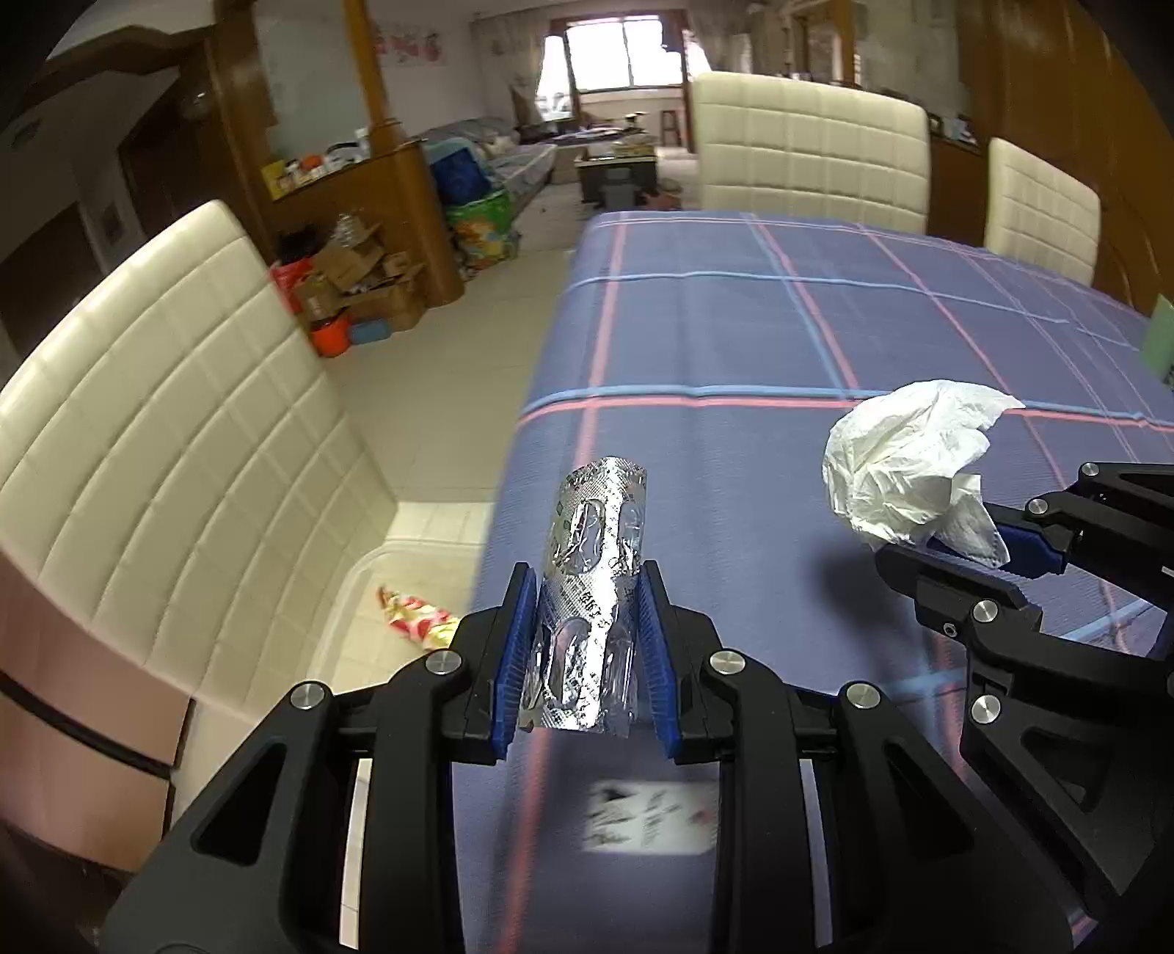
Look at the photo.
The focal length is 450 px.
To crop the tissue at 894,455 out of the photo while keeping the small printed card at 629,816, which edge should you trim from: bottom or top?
top
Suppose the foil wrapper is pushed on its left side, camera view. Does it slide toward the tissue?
yes
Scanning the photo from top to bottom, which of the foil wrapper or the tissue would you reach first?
the tissue
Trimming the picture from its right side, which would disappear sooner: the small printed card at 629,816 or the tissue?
the tissue
